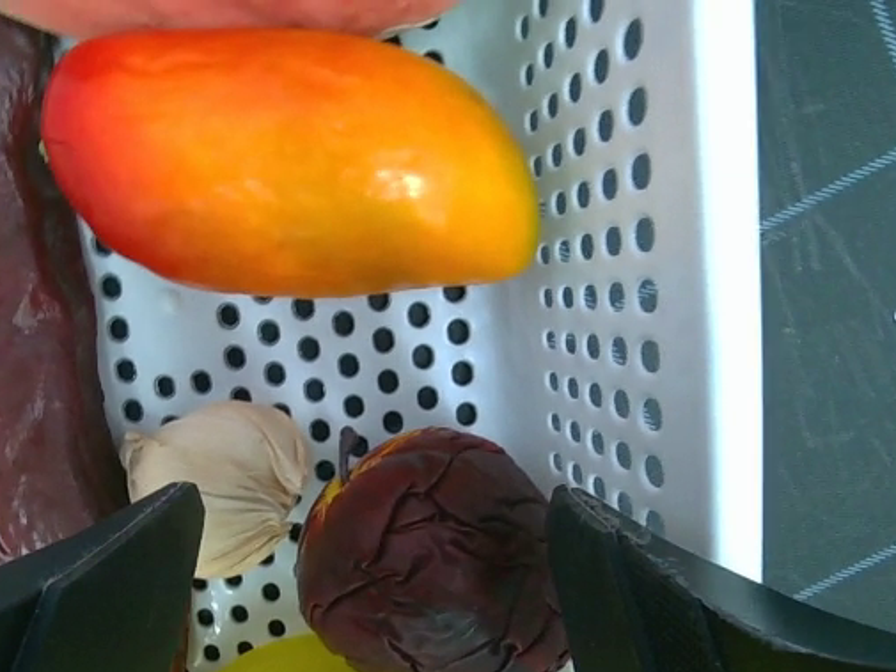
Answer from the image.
How far ahead of the fingertips is the basket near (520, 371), measured along the gripper's pointing direction?
5.4 cm
How far do the fingertips need to slide left or right to match up with the basket?
4.1 cm right
